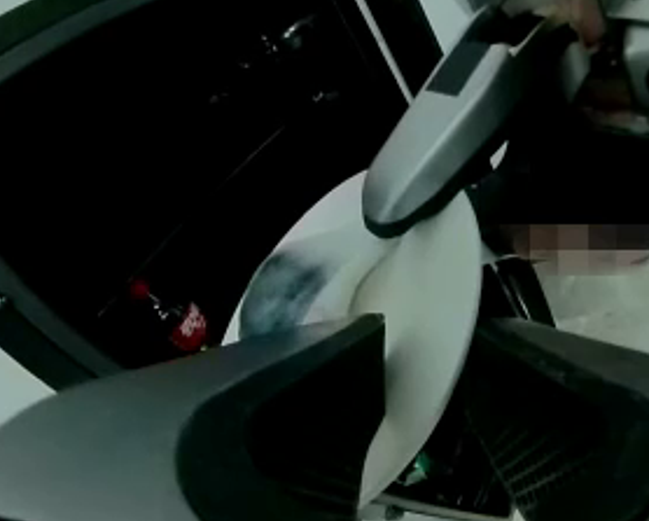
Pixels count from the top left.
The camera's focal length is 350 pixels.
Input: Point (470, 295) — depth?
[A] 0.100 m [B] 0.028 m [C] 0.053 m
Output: A
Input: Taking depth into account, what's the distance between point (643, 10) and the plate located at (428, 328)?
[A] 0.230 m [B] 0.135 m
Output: B
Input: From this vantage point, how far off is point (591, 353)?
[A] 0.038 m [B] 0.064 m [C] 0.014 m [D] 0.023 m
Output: B
